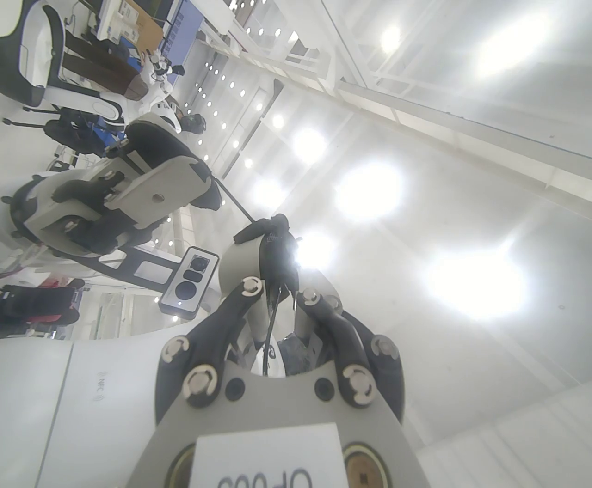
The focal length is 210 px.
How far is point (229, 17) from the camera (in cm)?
462.3
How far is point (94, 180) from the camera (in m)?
0.110
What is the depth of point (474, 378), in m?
3.411
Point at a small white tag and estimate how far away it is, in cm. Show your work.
Pixel: (303, 456)
Opposite edges: (194, 455), (342, 455)
Size in pixels = 342 - 194 = 148 px
Real size: about 3.6 cm
Distance = focal length * real size / size in pixels = 210 * 3.6 / 148 = 5.1 cm
